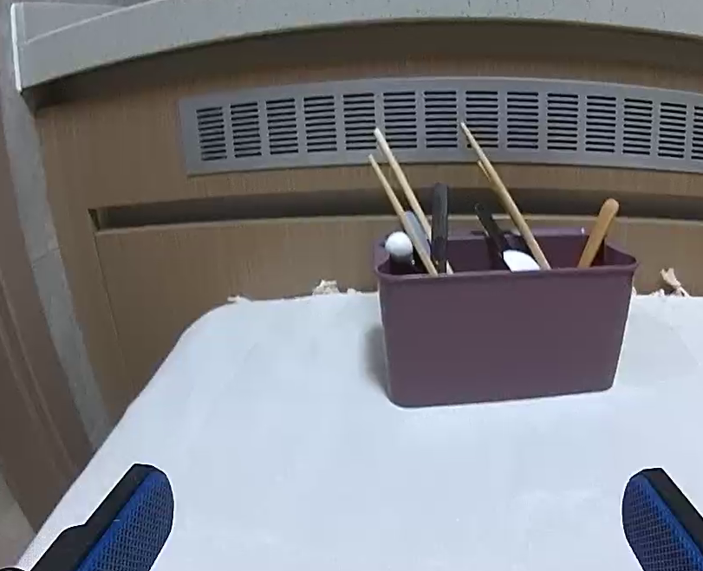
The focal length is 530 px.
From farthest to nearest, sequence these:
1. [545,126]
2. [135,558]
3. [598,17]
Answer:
[545,126] → [598,17] → [135,558]

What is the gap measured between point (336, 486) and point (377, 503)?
0.098ft

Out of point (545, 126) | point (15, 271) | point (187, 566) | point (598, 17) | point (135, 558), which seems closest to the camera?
point (135, 558)

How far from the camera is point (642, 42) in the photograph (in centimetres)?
40.8

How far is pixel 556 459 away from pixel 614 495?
1.89 inches

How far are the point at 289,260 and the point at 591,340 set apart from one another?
0.32 m

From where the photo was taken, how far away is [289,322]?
52.4 centimetres

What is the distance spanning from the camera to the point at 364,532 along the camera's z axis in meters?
0.28

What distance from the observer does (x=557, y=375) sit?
0.37m

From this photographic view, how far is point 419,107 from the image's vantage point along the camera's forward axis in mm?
475

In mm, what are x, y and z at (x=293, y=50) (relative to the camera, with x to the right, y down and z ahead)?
(-58, -224, 473)

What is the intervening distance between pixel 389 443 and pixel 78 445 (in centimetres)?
47.8

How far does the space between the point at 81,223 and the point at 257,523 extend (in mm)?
455

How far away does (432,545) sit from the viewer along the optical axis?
0.875 feet

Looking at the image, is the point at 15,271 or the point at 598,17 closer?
the point at 598,17

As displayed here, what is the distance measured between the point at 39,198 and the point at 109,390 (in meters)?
0.28

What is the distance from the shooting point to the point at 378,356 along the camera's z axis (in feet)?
1.51

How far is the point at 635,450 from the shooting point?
1.027 ft

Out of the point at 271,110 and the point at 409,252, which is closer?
the point at 409,252

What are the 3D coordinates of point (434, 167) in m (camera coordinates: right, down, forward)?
(0.078, -0.113, 0.496)

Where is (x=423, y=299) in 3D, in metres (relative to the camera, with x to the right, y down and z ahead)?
(0.048, 0.009, 0.353)

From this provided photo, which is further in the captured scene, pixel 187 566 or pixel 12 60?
pixel 12 60

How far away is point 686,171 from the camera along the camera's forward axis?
1.464 feet
